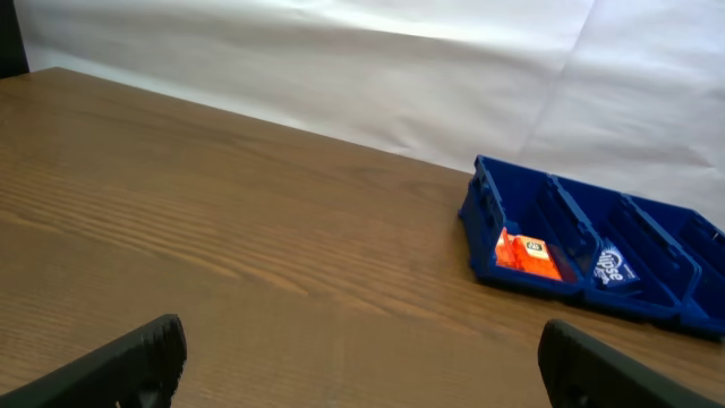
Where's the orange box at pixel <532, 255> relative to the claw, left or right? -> My answer: right.
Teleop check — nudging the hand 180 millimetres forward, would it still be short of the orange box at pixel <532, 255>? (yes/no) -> yes
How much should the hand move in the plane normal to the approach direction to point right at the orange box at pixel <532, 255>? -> The gripper should go 171 millimetres right and 146 millimetres down.
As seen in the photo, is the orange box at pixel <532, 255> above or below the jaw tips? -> The orange box at pixel <532, 255> appears above the jaw tips in the photo.
